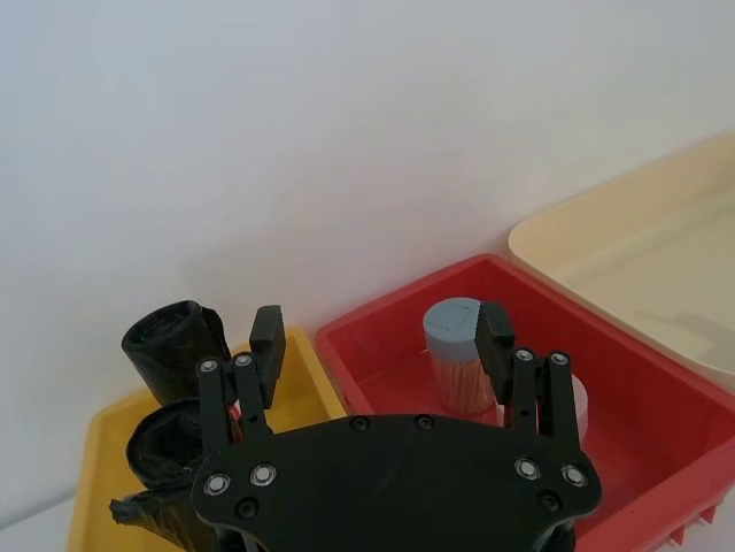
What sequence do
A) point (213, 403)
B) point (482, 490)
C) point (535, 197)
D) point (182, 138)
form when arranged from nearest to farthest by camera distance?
point (482, 490)
point (213, 403)
point (182, 138)
point (535, 197)

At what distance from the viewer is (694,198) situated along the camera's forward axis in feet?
1.737

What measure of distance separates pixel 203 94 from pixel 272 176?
2.82 inches

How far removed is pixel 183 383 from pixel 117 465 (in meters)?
0.149

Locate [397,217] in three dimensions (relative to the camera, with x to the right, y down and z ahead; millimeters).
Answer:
(28, -52, 397)

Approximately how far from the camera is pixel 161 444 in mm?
187

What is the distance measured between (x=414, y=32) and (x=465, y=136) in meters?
0.096

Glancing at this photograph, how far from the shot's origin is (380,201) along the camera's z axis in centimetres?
38.5

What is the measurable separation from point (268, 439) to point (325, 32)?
0.292m

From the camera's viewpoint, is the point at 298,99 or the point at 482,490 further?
the point at 298,99

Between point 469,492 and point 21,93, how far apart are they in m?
0.313

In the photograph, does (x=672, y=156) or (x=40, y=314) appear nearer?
(x=40, y=314)

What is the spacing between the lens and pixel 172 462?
181mm

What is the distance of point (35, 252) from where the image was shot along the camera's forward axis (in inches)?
11.42

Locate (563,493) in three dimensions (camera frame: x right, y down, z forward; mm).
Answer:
(43, 47, 98)

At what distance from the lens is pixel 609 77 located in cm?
42.9

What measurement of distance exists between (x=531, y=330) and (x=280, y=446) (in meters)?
0.319

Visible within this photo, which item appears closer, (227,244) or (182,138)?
(182,138)

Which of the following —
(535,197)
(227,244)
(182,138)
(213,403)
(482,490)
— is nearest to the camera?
(482,490)

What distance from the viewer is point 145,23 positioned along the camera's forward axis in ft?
0.883

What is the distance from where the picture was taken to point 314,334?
15.94 inches

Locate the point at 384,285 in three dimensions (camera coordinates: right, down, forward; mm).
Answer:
(16, 8, 417)

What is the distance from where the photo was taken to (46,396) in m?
0.334
